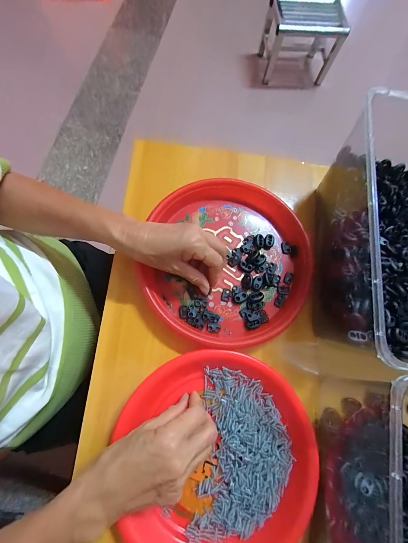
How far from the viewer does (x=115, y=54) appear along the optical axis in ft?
3.612

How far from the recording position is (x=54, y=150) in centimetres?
93.9

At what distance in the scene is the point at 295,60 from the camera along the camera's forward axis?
1336mm

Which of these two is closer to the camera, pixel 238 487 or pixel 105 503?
pixel 105 503

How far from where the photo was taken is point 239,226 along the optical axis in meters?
0.373

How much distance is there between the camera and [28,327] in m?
0.248

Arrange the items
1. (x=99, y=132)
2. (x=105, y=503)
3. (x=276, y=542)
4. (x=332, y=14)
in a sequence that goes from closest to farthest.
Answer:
(x=105, y=503), (x=276, y=542), (x=99, y=132), (x=332, y=14)

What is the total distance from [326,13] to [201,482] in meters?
1.793

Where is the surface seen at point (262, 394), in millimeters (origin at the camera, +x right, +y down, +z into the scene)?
(74, 158, 308)

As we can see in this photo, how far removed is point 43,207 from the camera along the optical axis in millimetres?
286

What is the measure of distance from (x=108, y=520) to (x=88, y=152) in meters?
1.079

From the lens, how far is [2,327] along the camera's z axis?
221 millimetres

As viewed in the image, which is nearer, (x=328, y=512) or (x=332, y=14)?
(x=328, y=512)

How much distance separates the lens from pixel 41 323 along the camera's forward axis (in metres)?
0.270

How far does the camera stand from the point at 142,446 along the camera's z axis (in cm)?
22.1

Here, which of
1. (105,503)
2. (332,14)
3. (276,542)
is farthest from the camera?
(332,14)

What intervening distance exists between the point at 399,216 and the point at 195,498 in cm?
45.6

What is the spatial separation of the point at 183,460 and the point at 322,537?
192 mm

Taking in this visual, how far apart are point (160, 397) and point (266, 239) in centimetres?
26.2

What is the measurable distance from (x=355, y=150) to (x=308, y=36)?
1286mm

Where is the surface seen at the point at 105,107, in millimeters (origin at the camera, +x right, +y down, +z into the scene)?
(-425, -714, 1044)

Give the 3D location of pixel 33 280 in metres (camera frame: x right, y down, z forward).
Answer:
(-0.211, 0.011, 0.296)

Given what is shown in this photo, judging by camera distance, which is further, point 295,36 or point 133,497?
point 295,36
